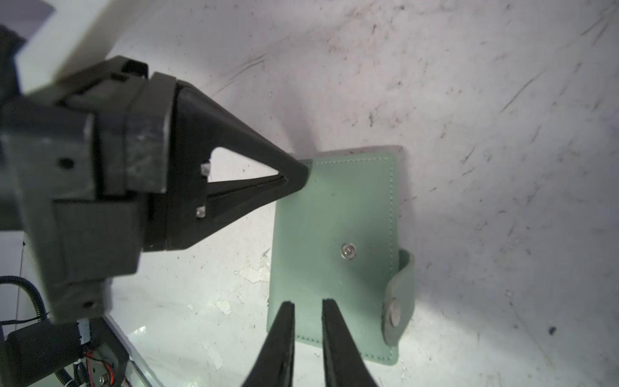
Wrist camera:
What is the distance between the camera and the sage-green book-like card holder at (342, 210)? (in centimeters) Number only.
12.7
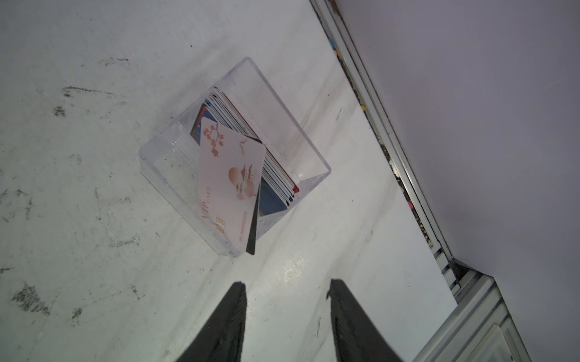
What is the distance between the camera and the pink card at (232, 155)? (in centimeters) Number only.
13.5
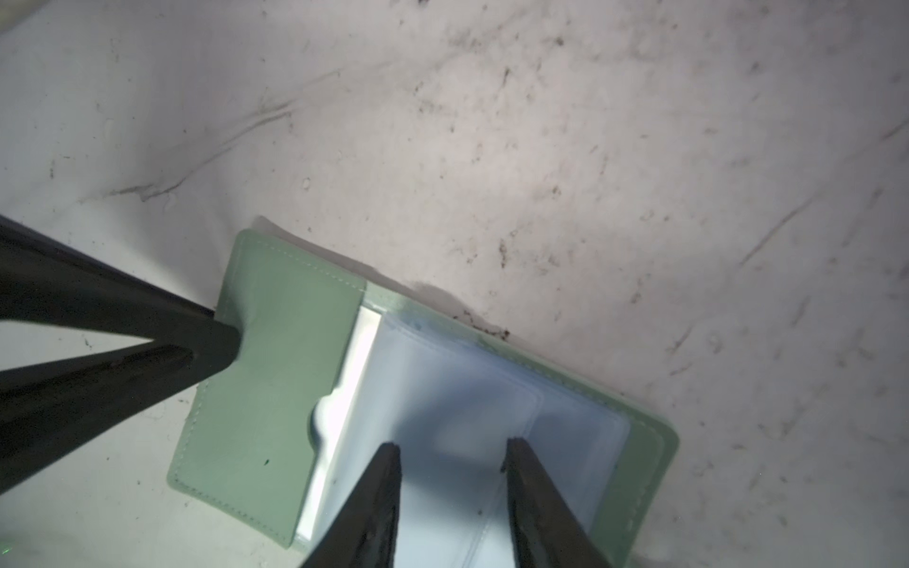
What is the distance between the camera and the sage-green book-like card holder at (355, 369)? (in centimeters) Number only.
11.6
